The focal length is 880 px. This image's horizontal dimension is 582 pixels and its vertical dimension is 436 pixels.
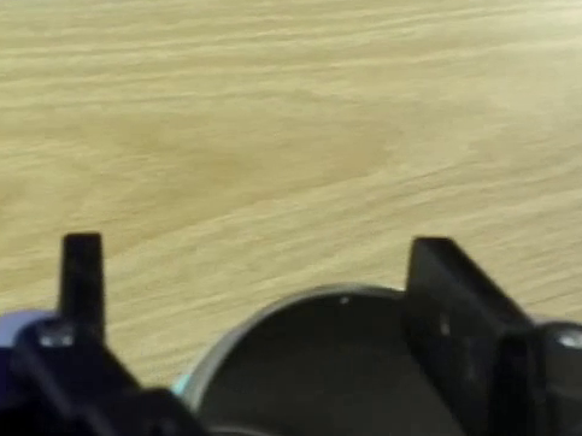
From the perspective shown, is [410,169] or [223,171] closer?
[223,171]

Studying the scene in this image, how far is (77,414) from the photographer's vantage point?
9.7 cm

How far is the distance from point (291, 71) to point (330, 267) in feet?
0.288

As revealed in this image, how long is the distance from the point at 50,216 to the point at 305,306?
14.3 cm

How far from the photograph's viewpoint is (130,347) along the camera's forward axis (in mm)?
292

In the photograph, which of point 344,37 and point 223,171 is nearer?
point 223,171

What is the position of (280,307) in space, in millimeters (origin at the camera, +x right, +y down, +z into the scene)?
(-3, 18, 186)

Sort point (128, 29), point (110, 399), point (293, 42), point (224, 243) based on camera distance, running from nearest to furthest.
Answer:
1. point (110, 399)
2. point (224, 243)
3. point (128, 29)
4. point (293, 42)

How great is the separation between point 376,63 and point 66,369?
29.8cm

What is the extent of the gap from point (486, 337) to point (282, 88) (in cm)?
23.5

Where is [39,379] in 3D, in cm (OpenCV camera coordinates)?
(-3.2, 2.1, 11.1)

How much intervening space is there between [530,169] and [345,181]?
0.277 feet

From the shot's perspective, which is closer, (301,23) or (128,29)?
(128,29)

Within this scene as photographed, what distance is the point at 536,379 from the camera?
0.122 meters

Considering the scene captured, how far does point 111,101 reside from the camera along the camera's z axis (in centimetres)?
33.4

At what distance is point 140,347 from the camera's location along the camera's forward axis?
0.293m

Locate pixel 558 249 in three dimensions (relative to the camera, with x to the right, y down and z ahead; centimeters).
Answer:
(10.2, 1.2, 37.9)

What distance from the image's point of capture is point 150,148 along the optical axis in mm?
330

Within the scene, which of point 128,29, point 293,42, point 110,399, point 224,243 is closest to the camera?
point 110,399

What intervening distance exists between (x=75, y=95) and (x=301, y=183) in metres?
0.094

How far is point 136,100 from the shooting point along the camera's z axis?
0.338 m

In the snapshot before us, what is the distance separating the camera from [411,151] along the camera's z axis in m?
0.376

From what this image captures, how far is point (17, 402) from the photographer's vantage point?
0.112m
